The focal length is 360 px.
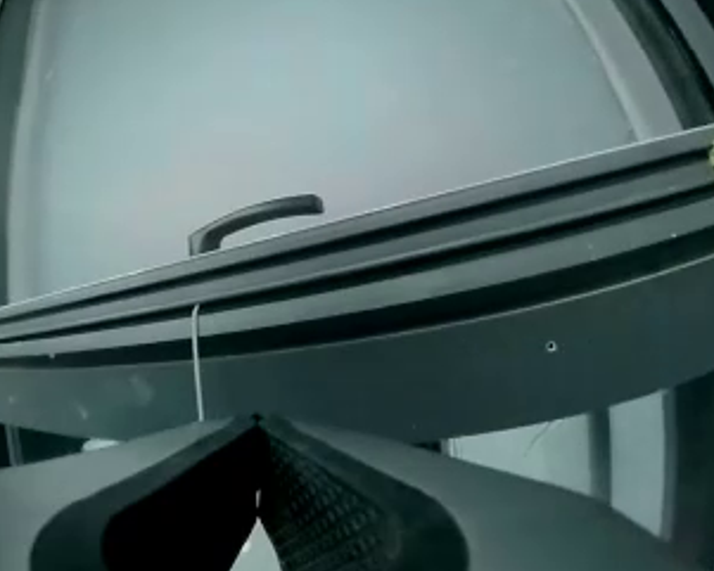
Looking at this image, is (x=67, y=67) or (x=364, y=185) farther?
(x=67, y=67)

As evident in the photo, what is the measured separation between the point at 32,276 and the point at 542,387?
0.565m

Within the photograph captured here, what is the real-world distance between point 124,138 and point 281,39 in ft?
0.720

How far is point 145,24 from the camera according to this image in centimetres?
34.4

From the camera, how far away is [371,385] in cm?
21.4

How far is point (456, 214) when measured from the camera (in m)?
0.205

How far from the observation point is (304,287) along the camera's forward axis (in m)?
0.219

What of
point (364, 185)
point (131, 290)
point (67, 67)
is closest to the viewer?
point (131, 290)

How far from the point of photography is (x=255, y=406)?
223 mm

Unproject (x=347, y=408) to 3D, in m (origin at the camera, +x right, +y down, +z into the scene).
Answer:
(-0.004, 0.074, 0.214)

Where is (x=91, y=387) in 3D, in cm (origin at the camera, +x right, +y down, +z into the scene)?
(-22.0, 9.6, 24.9)

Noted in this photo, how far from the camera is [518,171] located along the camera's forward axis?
0.275 metres

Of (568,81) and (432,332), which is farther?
(568,81)

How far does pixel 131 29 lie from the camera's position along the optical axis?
34.8cm

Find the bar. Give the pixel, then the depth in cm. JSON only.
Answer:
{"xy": [368, 259], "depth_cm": 21.2}

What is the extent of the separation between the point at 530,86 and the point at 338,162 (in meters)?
0.177

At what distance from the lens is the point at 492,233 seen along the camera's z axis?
200mm

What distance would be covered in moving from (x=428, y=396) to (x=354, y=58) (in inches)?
11.37
